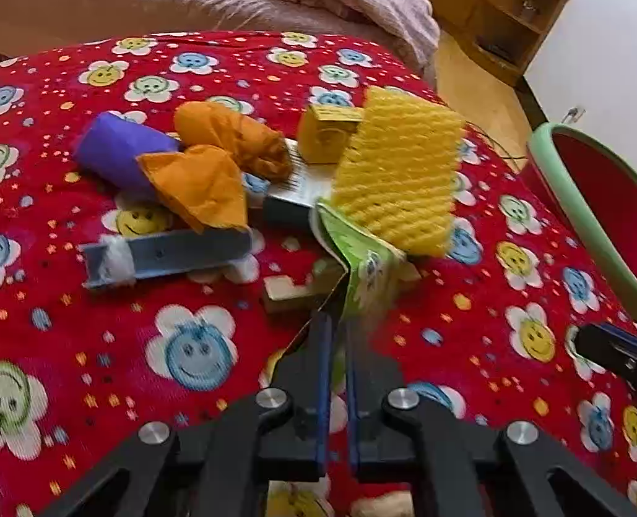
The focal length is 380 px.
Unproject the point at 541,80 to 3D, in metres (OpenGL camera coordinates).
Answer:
(1.304, 1.031, -1.774)

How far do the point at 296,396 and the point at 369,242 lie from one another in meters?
0.078

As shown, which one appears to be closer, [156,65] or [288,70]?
[156,65]

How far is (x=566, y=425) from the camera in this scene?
0.521 feet

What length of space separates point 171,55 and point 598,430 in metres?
0.402

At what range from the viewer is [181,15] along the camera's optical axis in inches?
27.17

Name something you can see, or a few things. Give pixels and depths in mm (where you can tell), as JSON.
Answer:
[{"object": "grey strip", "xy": [174, 254], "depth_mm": 153}, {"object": "yellow foam net", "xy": [400, 174]}, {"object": "small wooden block", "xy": [286, 291], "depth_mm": 160}, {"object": "purple roll", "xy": [119, 152], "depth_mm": 165}, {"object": "small yellow box", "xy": [326, 133], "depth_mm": 180}, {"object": "green drink carton", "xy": [363, 269], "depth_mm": 134}]

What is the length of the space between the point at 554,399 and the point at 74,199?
0.895 ft

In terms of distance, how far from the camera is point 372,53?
1.180 feet

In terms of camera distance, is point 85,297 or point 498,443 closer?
point 498,443

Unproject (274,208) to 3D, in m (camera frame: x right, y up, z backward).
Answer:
(-0.021, 0.024, -0.178)

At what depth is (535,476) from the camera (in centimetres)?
5.4

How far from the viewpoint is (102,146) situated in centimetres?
16.7

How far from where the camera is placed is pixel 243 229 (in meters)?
0.149

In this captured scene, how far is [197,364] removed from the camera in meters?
0.140

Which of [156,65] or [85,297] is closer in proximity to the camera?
[85,297]

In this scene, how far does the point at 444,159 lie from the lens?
185 mm

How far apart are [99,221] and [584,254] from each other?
0.322 metres
